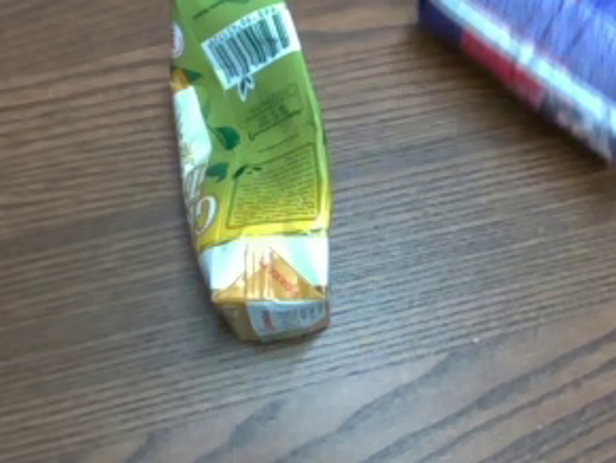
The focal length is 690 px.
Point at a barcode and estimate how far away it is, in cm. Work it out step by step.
Position in the image: (258, 41)
Edge pixels: (214, 67), (292, 19)
Size in the image = sqrt((292 - 214)^2 + (67 - 19)^2) = 92 px
True size: about 3.2 cm
Depth = focal length * true size / size in the image = 690 * 3.2 / 92 = 24.0 cm
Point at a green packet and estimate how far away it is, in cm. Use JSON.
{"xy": [247, 111], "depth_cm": 23.9}
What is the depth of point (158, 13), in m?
0.31
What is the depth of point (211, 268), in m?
0.23
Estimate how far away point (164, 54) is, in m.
0.31
